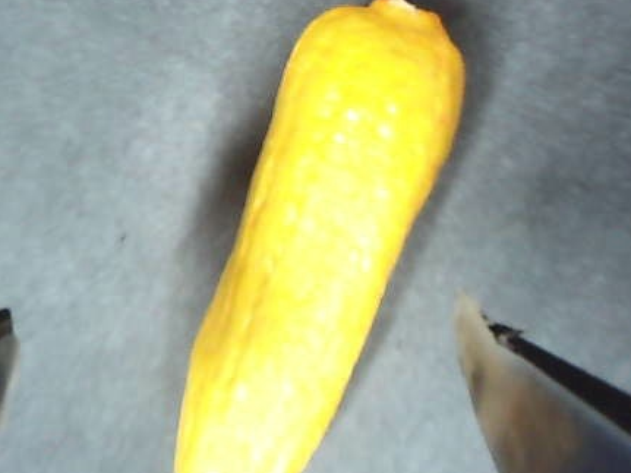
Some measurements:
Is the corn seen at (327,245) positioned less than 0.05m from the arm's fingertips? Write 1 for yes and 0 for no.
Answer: 1
